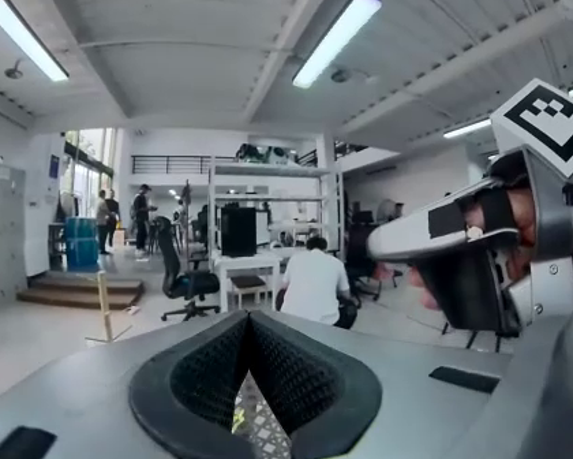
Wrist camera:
What is the Euclidean distance between pixel column 224, row 146 and pixel column 62, row 134?
A) 444 cm
B) 224 cm
Answer:
A
How far away does pixel column 224, row 146 sit from the point where this was shot?
A) 591 cm
B) 125 cm
C) 272 cm
Answer:
A
Relative to the camera, is pixel column 146, row 36 farther off than pixel column 62, row 134?
A) Yes
B) No
Answer:
B
In this image, is pixel column 116, row 82 over 70 cm away from the camera?
A) No
B) Yes
Answer:
B
Is it pixel column 429, row 193 or pixel column 82, row 116 that's closer to the camera?
A) pixel column 429, row 193
B) pixel column 82, row 116
Answer:
B
